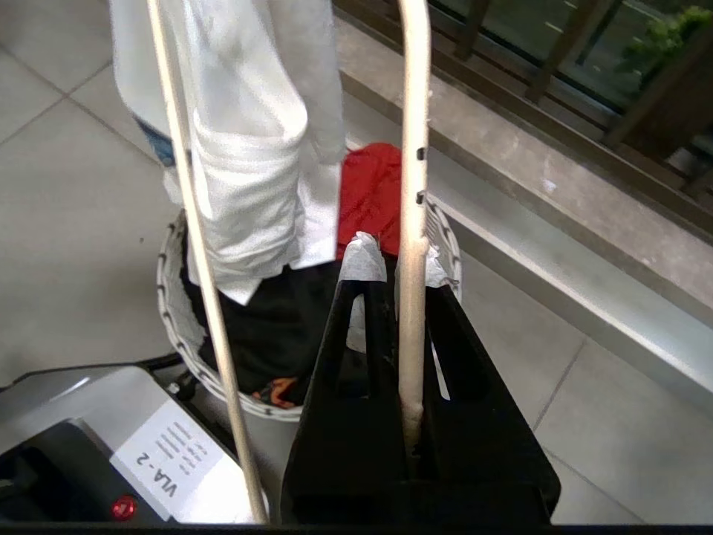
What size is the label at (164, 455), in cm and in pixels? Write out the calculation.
Real span: about 10.1 cm
Endpoints: (138, 429), (196, 487)
Span in pixels = sqrt((196 - 138)^2 + (487 - 429)^2) = 82 px
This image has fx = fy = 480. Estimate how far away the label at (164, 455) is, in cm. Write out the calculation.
Depth = focal length * real span / span in pixels = 480 * 10.1 / 82 = 59.1 cm
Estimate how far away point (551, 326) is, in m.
0.921
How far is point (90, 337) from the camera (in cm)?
86.7
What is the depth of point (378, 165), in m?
0.590
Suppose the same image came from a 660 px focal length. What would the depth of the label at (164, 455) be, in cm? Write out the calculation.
Depth = focal length * real span / span in pixels = 660 * 10.1 / 82 = 81.3 cm
